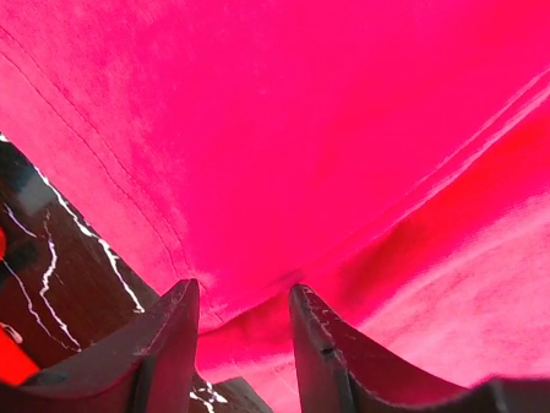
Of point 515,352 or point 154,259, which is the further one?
point 154,259

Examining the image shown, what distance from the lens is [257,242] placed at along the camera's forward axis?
0.528ft

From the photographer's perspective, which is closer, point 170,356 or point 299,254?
point 170,356

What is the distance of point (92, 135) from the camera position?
0.16 meters

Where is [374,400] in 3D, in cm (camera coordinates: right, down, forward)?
(1.3, 2.5, 6.0)

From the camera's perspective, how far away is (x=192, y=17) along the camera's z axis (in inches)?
5.40

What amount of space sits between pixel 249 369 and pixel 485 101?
0.12 m

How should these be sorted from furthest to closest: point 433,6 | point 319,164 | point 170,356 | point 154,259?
1. point 154,259
2. point 319,164
3. point 433,6
4. point 170,356

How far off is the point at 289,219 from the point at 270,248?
0.01m

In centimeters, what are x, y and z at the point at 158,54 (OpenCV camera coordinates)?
(-3.5, -4.6, 14.4)

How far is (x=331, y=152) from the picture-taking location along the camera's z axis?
14.3 centimetres

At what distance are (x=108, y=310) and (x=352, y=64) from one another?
142mm

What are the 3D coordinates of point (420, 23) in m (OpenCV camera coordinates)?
(0.036, -0.045, 0.123)

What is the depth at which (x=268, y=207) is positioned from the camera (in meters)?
0.16

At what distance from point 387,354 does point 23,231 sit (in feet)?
0.54

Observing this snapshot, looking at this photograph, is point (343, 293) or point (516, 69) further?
point (343, 293)

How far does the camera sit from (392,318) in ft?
0.53

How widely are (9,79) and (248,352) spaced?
0.412ft

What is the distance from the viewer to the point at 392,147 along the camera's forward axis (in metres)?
0.14

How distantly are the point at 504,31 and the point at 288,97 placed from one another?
0.06m

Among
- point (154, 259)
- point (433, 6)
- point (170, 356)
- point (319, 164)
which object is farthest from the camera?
point (154, 259)

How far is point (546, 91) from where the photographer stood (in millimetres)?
121

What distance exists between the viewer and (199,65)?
0.14 meters
